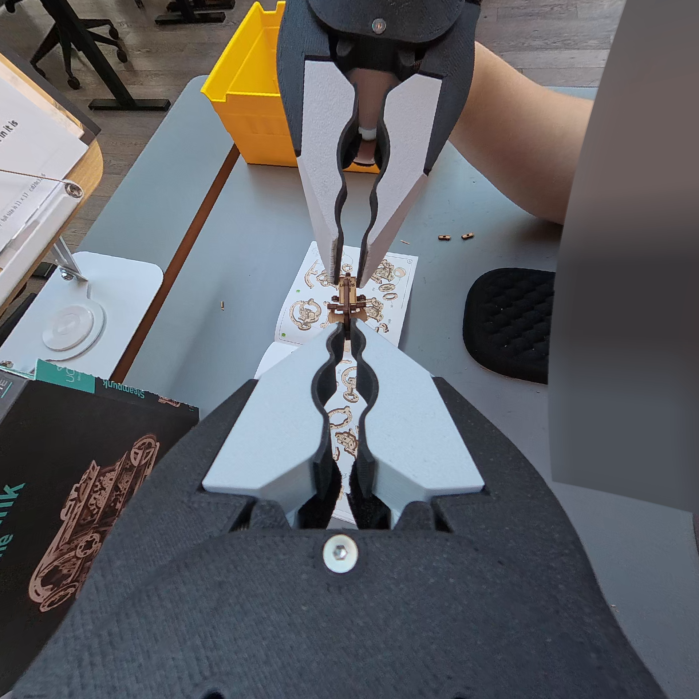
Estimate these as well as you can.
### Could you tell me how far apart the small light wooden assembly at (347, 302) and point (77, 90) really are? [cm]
317.9 cm.

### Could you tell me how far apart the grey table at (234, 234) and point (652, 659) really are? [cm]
58.4 cm.

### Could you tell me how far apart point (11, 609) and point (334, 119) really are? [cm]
33.5 cm.

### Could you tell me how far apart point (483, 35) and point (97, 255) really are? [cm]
251.7 cm.

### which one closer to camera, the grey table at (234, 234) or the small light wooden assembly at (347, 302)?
The small light wooden assembly.

